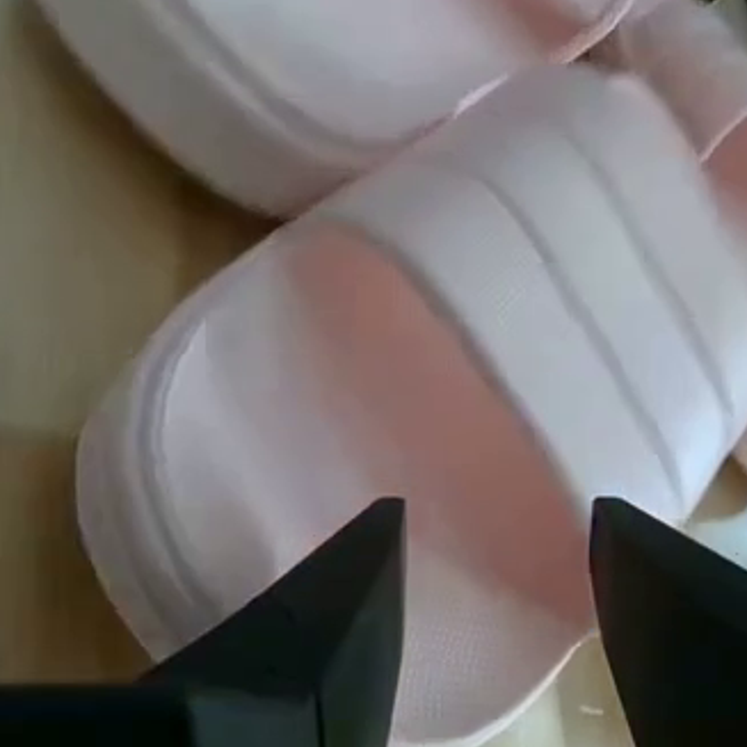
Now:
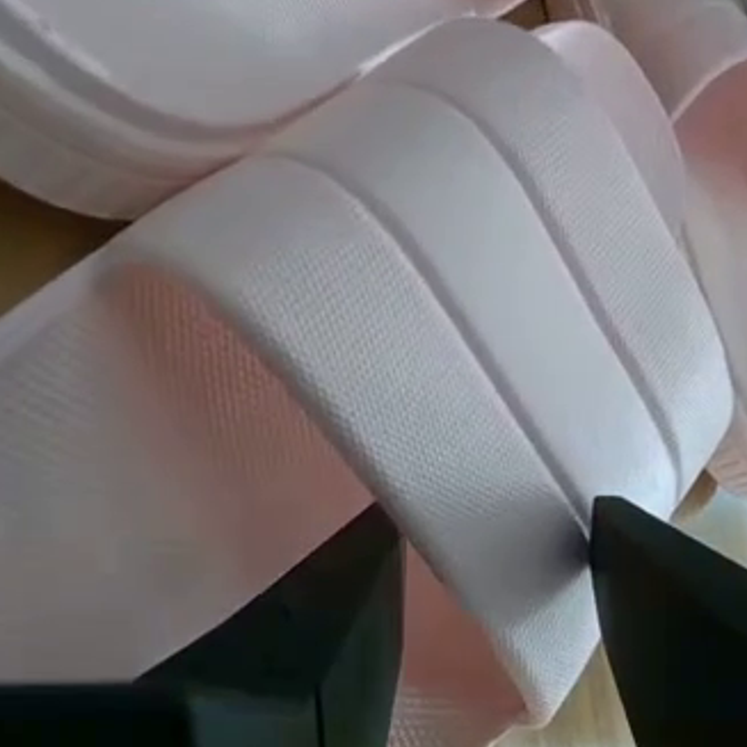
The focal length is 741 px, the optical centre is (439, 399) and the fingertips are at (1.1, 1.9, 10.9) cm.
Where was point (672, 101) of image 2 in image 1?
[702, 143]
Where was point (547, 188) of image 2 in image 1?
[624, 189]
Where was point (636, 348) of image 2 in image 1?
[694, 308]
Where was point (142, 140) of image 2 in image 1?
[312, 150]
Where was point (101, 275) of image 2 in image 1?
[290, 241]
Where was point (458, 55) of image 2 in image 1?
[547, 88]
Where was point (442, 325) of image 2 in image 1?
[552, 289]
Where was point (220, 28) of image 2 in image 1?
[355, 70]
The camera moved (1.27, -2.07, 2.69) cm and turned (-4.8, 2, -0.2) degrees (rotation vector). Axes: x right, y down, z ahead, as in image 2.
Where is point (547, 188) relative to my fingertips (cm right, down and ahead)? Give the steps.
Match in image 1: (624, 189)
Lens distortion: small
Corrected for the turn = (624, 189) rotated by (4.8, -2, 0.2) degrees = (602, 123)
Parallax in y = 123 - 188 = -65 px
Pixels from centre = 123 - 399 = -276 px
Depth = (focal length × move down - pixels from centre × move ahead) / parallax = (741 × (-2.07) - (-276) × 2.69) / (-65) = (-1533.87 - (-742.44)) / (-65) = -791.43 / (-65) = 12.2 cm
Right of the camera = (x - centre x) × depth / focal length = (547 - 439) × 12.2 / 741 = 1.8 cm
Down from the camera = (y - centre y) × depth / focal length = (188 - 399) × 12.2 / 741 = -3.5 cm
Offset = (right, down, depth) - fingertips = (1.8, -3.5, 12.2) - (1.1, 1.9, 10.9) = (0.7, -5.4, 1.3) cm
If I closed now, would that point be between the fingertips? no
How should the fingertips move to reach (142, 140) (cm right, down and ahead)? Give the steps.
Match in image 1: (312, 150)
Lens distortion: small
Corrected for the turn = (312, 150) rotated by (4.8, -2, 0.2) degrees = (282, 76)
Parallax in x = 282 - 142 = 140 px
Pixels from centre = 282 - 439 = -157 px
Depth = (focal length × move right - pixels from centre × move ahead) / parallax = (741 × 1.27 - (-157) × 2.69) / 140 = (941.07 - (-422.33)) / 140 = 1363.4 / 140 = 9.7 cm
Right of the camera = (x - centre x) × depth / focal length = (142 - 439) × 9.7 / 741 = -3.9 cm
Down from the camera = (y - centre y) × depth / focal length = (140 - 399) × 9.7 / 741 = -3.4 cm
Offset = (right, down, depth) - fingertips = (-3.9, -3.4, 9.7) - (1.1, 1.9, 10.9) = (-5.0, -5.3, -1.2) cm
If I closed now, would that point be between the fingertips? no
